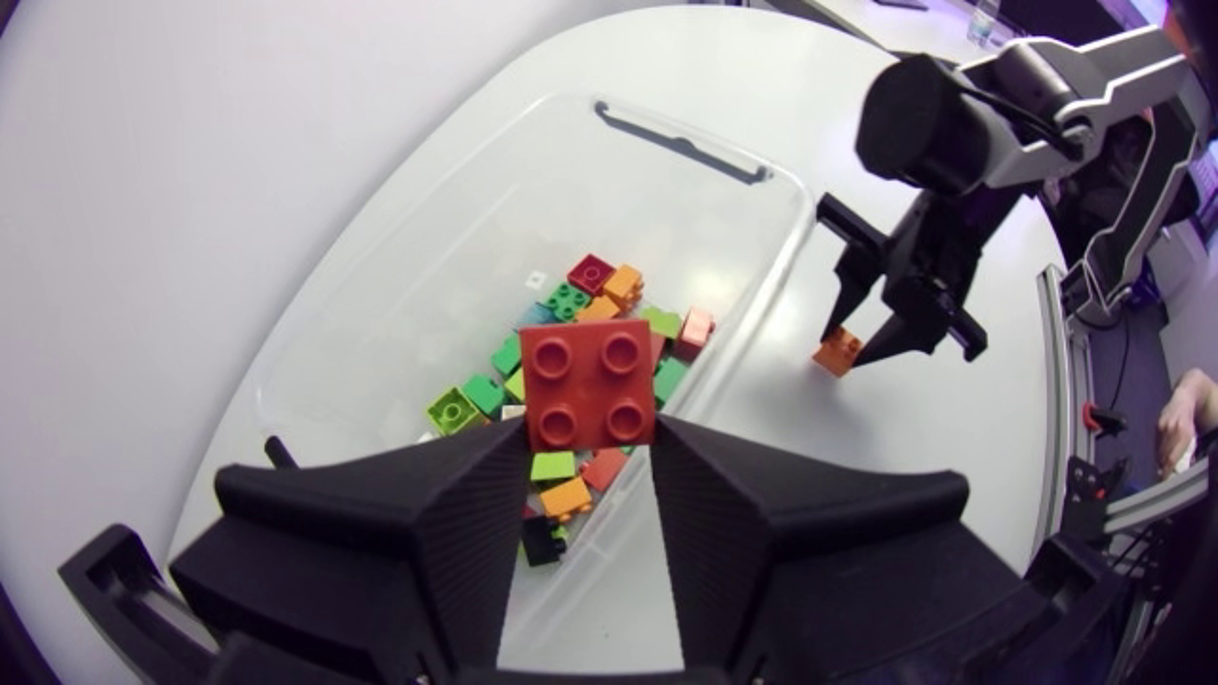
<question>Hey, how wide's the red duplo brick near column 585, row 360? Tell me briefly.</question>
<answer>Best guess: 0.032 metres.</answer>
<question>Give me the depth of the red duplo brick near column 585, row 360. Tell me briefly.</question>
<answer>Roughly 0.108 metres.</answer>
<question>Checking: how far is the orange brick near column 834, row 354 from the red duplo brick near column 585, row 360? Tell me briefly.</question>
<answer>About 0.273 metres.</answer>
